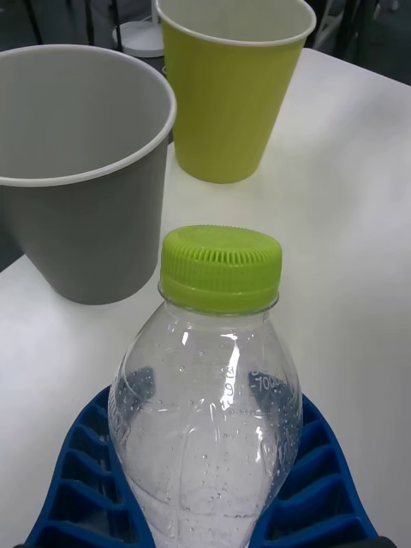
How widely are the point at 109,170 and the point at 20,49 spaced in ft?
0.667

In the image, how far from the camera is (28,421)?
360 millimetres

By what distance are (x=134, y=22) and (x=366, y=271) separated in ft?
10.267

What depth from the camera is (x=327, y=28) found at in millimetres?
2286

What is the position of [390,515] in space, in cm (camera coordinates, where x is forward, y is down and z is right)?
(33.5, 24.0, 18.7)

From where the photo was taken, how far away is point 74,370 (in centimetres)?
39.2

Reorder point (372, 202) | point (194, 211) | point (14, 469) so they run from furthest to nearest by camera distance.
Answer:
point (372, 202)
point (194, 211)
point (14, 469)

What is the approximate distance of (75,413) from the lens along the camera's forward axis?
1.204 feet

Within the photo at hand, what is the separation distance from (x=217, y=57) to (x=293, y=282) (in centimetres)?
30.1

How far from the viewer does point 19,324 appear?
0.418 m

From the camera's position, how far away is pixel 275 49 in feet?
1.275

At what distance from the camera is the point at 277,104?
48.6cm

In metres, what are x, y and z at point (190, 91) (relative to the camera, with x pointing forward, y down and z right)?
(0.443, -0.244, -0.018)

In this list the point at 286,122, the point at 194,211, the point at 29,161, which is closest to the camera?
the point at 29,161

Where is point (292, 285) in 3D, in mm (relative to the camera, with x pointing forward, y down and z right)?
(477, 14, 125)

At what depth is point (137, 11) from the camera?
2.912 meters

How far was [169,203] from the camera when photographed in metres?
0.546

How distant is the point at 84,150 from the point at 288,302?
1.108 feet

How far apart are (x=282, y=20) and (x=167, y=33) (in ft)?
0.613

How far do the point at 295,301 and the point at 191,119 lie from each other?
299 millimetres

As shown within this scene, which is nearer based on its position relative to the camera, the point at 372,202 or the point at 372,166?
the point at 372,202

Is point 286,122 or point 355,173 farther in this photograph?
point 286,122

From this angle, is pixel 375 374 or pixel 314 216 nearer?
pixel 375 374
